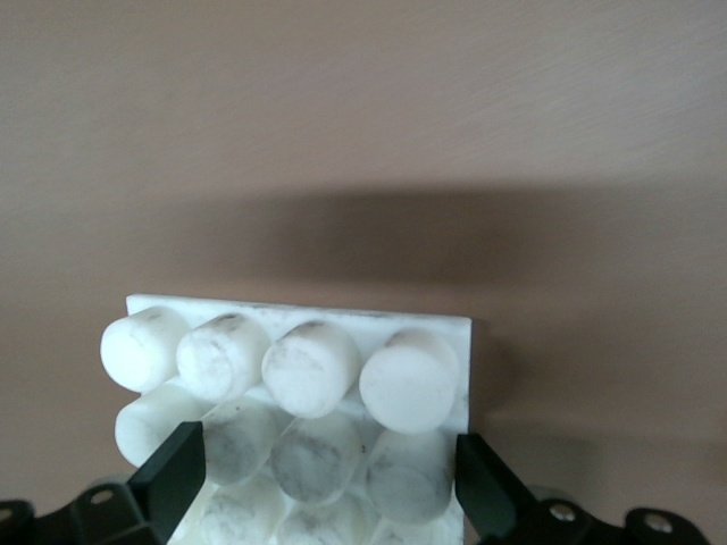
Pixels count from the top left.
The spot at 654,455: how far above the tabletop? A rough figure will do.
0 centimeters.

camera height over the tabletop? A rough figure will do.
13 centimeters.

